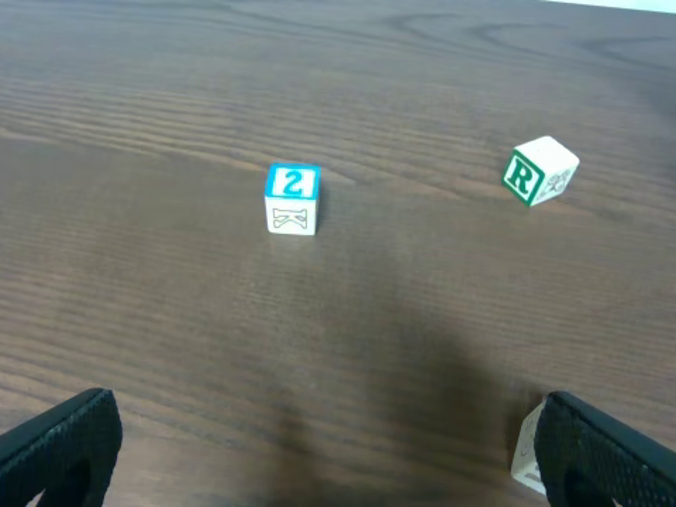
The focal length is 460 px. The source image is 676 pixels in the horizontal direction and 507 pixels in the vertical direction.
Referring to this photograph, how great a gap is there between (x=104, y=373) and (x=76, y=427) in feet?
0.512

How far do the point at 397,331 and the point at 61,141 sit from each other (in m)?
0.274

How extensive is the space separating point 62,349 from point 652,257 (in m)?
0.340

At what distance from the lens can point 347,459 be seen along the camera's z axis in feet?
0.654

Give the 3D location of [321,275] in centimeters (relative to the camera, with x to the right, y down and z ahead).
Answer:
(-0.9, 1.2, 26.1)

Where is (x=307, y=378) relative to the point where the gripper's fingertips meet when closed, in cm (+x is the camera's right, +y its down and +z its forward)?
(-1.1, 2.7, 12.7)

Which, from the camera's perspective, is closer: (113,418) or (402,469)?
(113,418)

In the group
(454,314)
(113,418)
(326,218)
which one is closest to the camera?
(113,418)

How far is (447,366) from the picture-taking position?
230 mm

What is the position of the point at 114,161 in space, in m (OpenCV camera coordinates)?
(-0.156, -0.064, 0.313)

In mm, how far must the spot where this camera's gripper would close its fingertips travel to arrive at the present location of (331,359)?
135

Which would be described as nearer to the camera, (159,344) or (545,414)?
(545,414)

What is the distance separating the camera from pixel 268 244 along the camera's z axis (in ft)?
0.895

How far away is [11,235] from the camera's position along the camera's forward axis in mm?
267

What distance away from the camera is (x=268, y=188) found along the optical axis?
0.258 meters

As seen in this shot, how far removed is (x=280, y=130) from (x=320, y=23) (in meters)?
0.181

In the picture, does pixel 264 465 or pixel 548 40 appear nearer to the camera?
pixel 264 465

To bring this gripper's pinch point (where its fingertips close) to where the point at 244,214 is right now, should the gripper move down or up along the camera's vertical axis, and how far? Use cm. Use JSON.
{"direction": "up", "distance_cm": 5.8}

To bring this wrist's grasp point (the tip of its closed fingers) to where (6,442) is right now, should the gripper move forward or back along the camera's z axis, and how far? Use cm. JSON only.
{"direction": "back", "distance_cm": 2.9}

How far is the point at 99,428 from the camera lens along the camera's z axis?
86 mm

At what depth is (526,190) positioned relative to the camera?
0.304 metres

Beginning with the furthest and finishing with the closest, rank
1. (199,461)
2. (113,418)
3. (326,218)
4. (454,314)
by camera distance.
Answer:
1. (326,218)
2. (454,314)
3. (199,461)
4. (113,418)

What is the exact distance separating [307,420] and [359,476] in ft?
0.108

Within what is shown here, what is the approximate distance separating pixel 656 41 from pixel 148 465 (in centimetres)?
57.3

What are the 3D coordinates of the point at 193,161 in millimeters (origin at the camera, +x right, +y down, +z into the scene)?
(-101, -64, 316)

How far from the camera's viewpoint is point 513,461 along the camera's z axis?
20.3cm

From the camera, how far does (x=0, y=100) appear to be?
1.148ft
